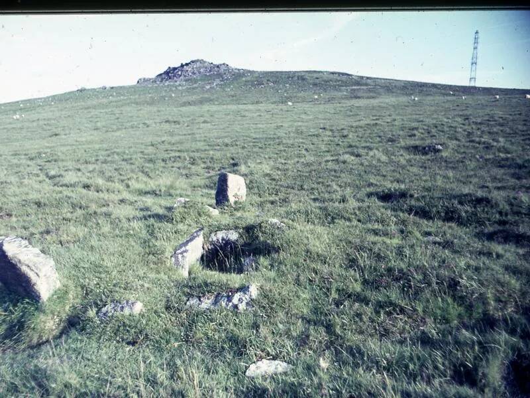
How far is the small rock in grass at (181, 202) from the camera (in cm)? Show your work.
Edges: (173, 204), (189, 200)
True size ≈ 39.6 cm
Size in pixels = √((189 − 173)² + (204 − 200)²) = 16 px
Focal length ≈ 310 px
Distance = focal length × true size / size in pixels = 310 × 39.6 / 16 = 767.2 cm
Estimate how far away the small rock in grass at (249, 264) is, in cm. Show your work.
Edges: (248, 255), (248, 272)
True size ≈ 24.5 cm
Size in pixels = 272 − 255 = 17 px
Distance = focal length × true size / size in pixels = 310 × 24.5 / 17 = 446.8 cm
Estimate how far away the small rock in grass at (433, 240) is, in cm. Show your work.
Edges: (424, 239), (442, 240)
True size ≈ 29.2 cm
Size in pixels = √((442 − 424)² + (240 − 239)²) = 18 px
Distance = focal length × true size / size in pixels = 310 × 29.2 / 18 = 502.9 cm
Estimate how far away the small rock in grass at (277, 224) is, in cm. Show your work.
Edges: (268, 219), (285, 228)
True size ≈ 33.7 cm
Size in pixels = √((285 − 268)² + (228 − 219)²) = 19 px
Distance = focal length × true size / size in pixels = 310 × 33.7 / 19 = 549.8 cm
